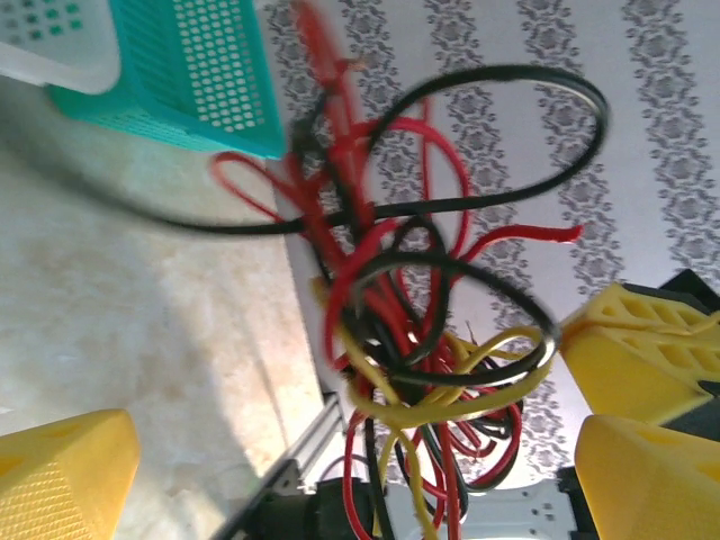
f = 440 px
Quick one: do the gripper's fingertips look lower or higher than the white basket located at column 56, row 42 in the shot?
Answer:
lower
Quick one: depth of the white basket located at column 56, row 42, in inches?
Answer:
11.1
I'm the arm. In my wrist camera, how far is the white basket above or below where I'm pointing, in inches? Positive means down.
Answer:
-3.2
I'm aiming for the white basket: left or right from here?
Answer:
left
